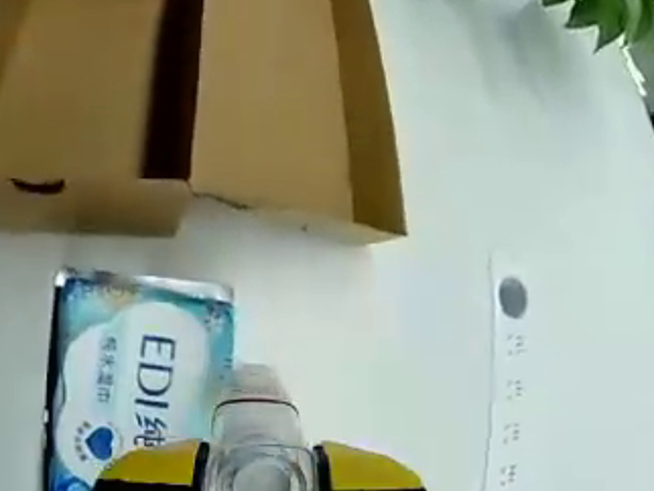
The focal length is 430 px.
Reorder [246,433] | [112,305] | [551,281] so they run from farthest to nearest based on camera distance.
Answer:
[551,281]
[112,305]
[246,433]

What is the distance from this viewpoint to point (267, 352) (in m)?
0.281

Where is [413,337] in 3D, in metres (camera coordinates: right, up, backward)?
(0.070, -0.073, -0.332)

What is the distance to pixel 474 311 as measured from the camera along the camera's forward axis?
14.37 inches

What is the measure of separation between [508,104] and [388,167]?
0.858ft

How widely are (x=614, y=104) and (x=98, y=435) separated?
35.05 inches

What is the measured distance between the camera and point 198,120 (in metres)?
0.205

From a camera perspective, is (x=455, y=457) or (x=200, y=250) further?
(x=455, y=457)

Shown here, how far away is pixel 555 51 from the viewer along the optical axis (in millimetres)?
589

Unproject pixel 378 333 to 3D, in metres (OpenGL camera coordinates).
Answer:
(0.040, -0.067, -0.320)

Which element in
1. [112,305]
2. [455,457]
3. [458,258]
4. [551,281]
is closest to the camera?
[112,305]

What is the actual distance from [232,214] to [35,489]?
23.6 centimetres

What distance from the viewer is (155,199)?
0.659ft

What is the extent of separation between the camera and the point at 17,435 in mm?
198

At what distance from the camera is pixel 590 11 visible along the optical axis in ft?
1.404

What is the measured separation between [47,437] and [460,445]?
316 mm

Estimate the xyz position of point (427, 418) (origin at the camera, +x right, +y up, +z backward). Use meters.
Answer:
(0.084, -0.138, -0.320)

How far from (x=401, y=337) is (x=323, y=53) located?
0.797 ft

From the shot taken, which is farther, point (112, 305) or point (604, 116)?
point (604, 116)

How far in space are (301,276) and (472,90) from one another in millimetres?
306

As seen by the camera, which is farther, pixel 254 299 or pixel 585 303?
pixel 585 303

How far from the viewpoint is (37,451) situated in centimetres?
20.1

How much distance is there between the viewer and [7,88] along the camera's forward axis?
0.792ft
